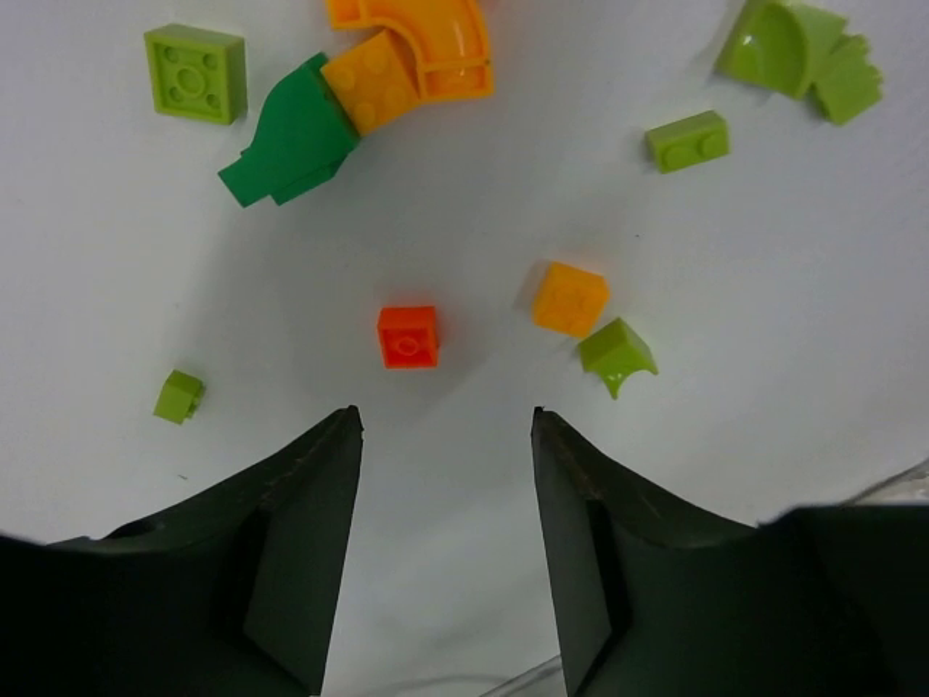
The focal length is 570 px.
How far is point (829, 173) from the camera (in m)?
0.138
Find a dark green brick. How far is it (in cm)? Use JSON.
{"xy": [293, 138], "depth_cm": 12.3}
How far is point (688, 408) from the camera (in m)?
0.187
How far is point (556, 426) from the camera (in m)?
0.126
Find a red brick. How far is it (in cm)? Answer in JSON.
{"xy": [408, 336], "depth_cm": 16.2}
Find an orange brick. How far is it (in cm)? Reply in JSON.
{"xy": [569, 298], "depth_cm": 15.3}
